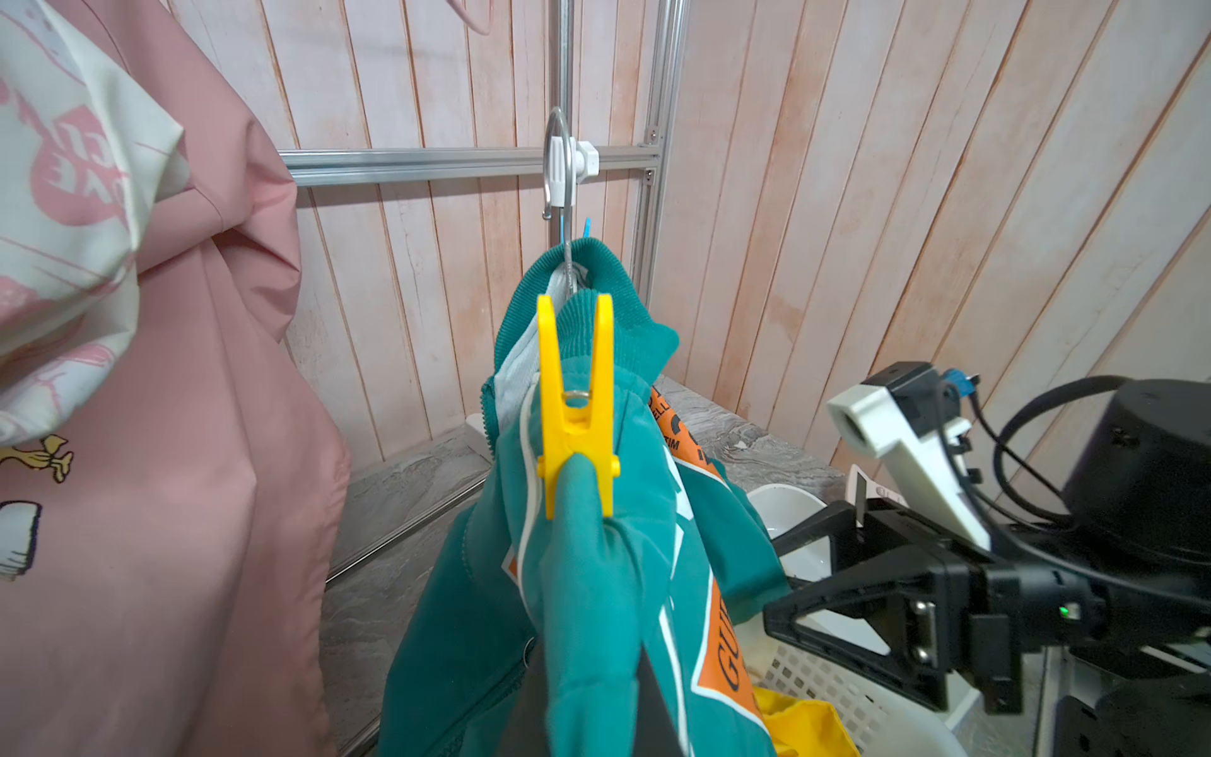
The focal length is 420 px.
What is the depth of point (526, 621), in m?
0.127
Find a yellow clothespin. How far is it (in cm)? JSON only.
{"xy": [578, 429], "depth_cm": 9.7}
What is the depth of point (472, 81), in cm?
54.8
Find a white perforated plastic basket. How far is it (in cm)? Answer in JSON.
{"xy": [893, 727], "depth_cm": 31.0}
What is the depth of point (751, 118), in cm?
66.6
